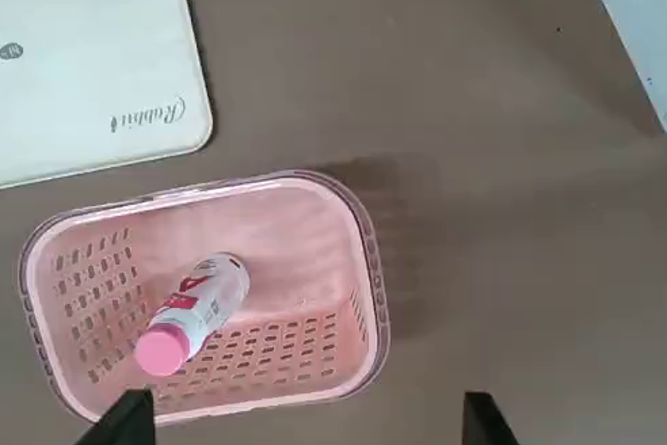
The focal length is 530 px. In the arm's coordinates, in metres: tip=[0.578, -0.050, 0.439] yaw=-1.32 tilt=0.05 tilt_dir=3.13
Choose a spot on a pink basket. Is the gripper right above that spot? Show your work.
Pink basket: at (290, 255)
Spot straight below the gripper: (344, 204)
Error right in the image ~ -0.060 m
Error up in the image ~ -0.058 m
Image right, in the arm's axes = (cos(yaw), sin(yaw)) = (cos(-1.32), sin(-1.32)) = (0.248, -0.969)
Image up, in the arm's axes = (-sin(yaw), cos(yaw)) = (0.969, 0.248)
Move = error right * image right + error up * image up = -0.060 * (0.248, -0.969) + (-0.058) * (0.969, 0.248) = (-0.071, 0.044) m
Target = tip + move = (0.578, -0.050) + (-0.071, 0.044) = (0.507, -0.006) m
Length of the move = sqrt((-0.071)**2 + 0.044**2) = 0.084 m
Lined up (within 0.02 m)? 0.084 >= 0.02, so no
